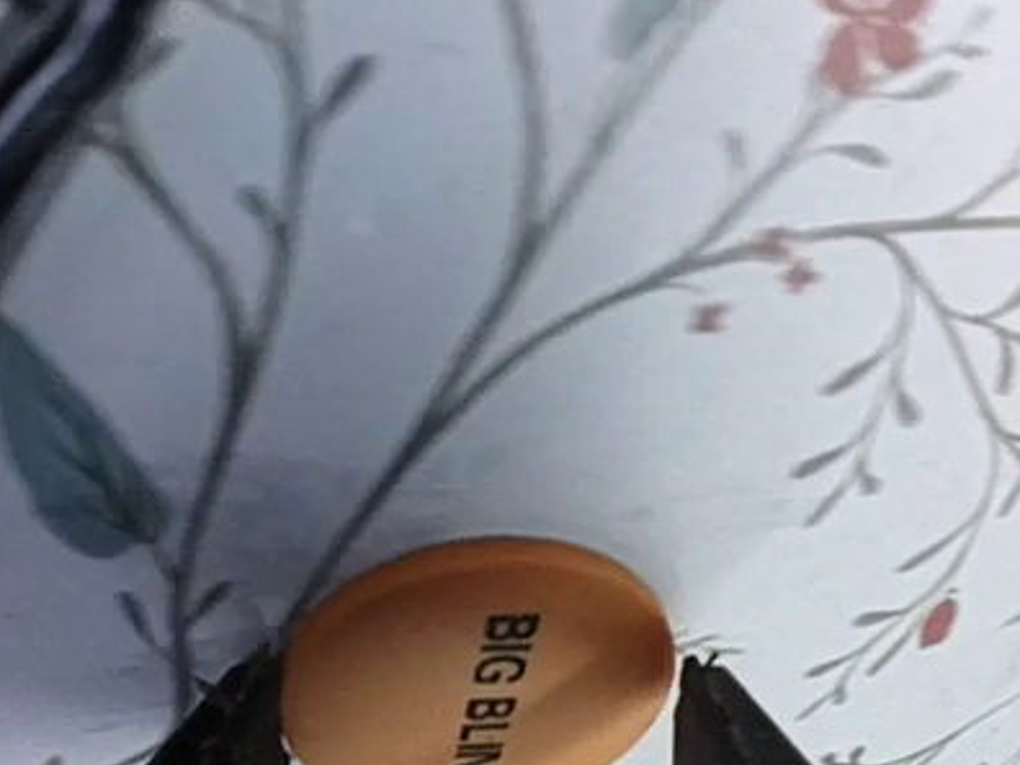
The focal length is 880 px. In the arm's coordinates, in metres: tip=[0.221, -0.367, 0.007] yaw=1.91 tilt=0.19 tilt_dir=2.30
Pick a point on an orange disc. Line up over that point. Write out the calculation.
Orange disc: pixel (475, 676)
Where the gripper would land: (479, 708)
Offset right in the image ≈ 0.000 m
Offset up in the image ≈ 0.005 m
Image right, in the arm's axes = (cos(yaw), sin(yaw)) = (cos(1.91), sin(1.91)) = (-0.333, 0.943)
Image up, in the arm's axes = (-sin(yaw), cos(yaw)) = (-0.943, -0.333)
Move = offset right × image right + offset up × image up = 0.000 × (-0.333, 0.943) + 0.005 × (-0.943, -0.333) = (-0.005, -0.002) m
Goal = tip + move = (0.221, -0.367) + (-0.005, -0.002) = (0.216, -0.369) m
Length of the move = √((-0.005)² + (-0.002)²) = 0.005 m
Lined up before the move (within 0.02 m)? 0.005 < 0.02, so yes
